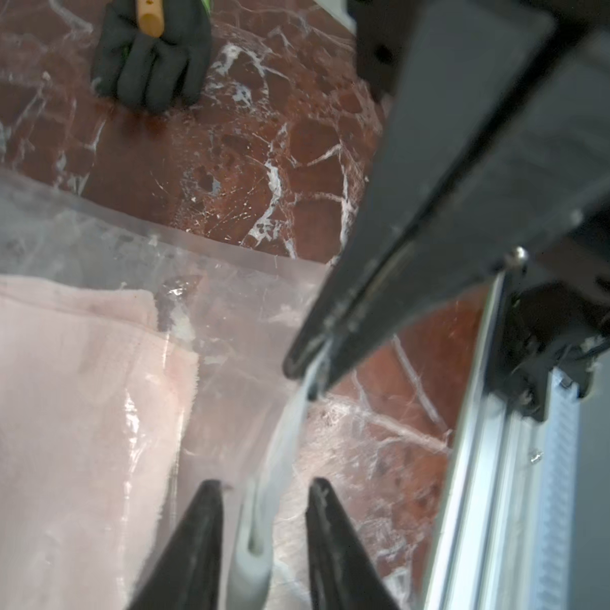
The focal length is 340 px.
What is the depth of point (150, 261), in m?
0.270
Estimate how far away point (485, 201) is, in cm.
6.0
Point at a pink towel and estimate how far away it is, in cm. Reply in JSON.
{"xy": [28, 377], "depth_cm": 18.4}
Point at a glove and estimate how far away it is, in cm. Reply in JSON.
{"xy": [147, 70], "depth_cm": 31.3}
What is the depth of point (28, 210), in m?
0.252
